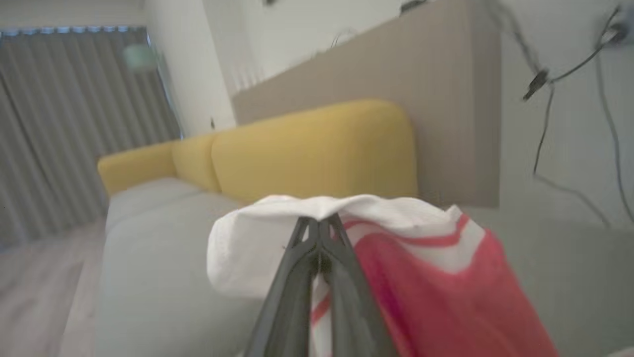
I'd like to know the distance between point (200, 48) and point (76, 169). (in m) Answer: approximately 2.02m
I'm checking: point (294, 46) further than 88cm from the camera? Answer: yep
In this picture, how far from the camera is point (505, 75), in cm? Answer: approximately 65cm
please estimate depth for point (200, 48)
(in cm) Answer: approximately 172cm
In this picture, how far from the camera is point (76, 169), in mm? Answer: approximately 2452mm
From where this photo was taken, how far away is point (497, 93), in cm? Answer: approximately 62cm
